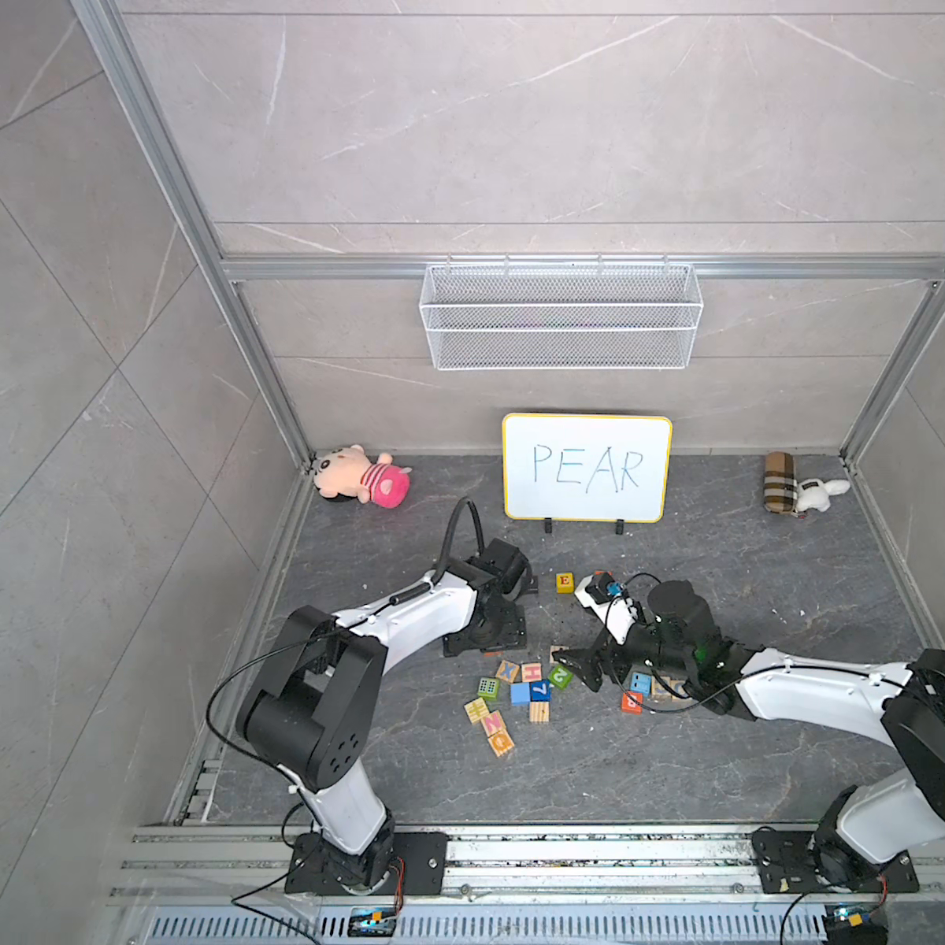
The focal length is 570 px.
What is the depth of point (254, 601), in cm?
106.8
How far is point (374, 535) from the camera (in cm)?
109.9
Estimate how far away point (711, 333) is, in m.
1.049
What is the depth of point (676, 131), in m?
0.796
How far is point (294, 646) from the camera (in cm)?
49.1
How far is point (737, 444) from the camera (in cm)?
126.9
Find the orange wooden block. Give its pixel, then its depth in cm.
(501, 743), 84.2 cm
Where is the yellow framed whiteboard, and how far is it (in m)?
(592, 467), 1.050 m
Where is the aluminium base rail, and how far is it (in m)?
(166, 865), 0.764 m
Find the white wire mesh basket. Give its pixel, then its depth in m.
(466, 326), 0.956 m
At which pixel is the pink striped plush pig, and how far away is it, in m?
(341, 473), 1.107 m
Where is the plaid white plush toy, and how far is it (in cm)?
(783, 494), 111.9 cm
